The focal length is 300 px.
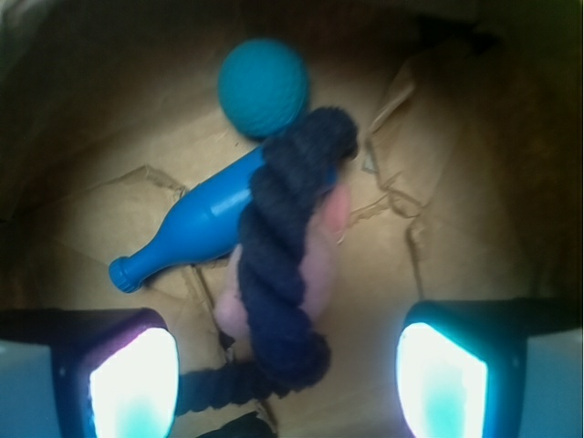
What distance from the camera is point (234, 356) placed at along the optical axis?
0.490 ft

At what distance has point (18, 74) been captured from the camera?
0.317ft

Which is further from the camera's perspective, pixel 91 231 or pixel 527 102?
pixel 91 231

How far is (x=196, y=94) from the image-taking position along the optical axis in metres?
0.150

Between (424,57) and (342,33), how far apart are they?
0.134 feet

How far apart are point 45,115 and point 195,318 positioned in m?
0.116

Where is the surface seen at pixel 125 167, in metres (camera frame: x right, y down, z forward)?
(-0.079, -0.029, 0.154)

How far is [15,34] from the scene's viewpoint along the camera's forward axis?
3.27 inches

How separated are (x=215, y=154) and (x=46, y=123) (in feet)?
0.252

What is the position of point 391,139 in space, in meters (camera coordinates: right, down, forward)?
(0.056, -0.041, 0.146)

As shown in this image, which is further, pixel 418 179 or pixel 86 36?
pixel 418 179

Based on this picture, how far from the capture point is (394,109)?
14.5 cm

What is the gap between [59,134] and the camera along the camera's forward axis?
0.450 feet

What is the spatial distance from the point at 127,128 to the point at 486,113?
0.582 ft

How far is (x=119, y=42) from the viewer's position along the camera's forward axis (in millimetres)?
118

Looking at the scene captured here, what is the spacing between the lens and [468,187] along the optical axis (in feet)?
0.476

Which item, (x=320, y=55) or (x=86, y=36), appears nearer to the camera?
(x=86, y=36)

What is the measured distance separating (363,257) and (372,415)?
0.080m

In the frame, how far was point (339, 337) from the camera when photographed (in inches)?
5.84

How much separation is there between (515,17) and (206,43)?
0.396ft

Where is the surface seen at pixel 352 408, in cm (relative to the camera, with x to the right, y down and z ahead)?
(3.8, 9.3, 14.7)
